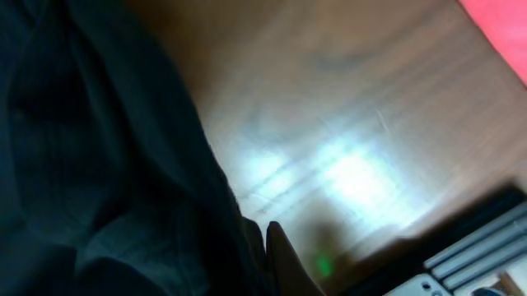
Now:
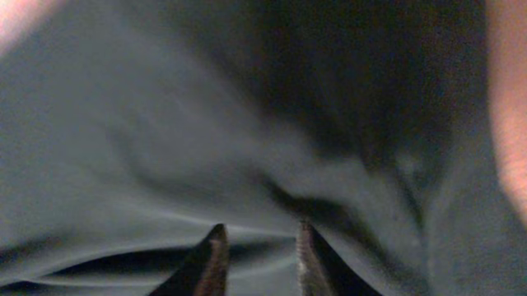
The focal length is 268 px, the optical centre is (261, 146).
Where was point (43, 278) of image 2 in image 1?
out of view
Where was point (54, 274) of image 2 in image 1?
out of view
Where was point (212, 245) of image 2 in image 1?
on the gripper
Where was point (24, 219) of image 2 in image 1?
out of view
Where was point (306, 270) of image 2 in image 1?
on the gripper
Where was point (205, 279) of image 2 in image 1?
on the gripper
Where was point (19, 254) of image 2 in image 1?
out of view
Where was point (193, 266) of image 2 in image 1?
on the gripper
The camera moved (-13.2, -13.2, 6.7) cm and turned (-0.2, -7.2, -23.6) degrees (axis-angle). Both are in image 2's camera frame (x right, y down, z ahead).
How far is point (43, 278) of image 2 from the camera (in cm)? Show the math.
In image 1: out of view, so can't triangulate
Estimated depth ~ 23.9 cm
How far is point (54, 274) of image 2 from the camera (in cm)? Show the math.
In image 1: out of view, so can't triangulate
Estimated depth ~ 23.4 cm
